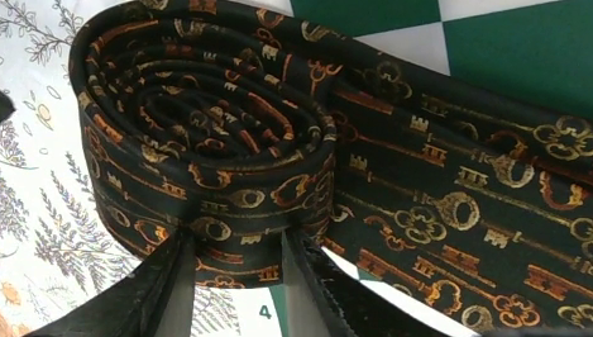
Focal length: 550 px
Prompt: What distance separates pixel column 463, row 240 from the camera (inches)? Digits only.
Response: 5.4

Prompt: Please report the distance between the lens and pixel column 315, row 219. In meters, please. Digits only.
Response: 0.141

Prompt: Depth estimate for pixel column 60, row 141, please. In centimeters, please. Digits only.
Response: 22.4

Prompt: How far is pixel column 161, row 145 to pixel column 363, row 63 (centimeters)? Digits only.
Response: 5.2

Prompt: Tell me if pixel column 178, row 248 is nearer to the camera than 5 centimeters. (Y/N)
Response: N

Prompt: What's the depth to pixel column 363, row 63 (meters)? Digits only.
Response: 0.134

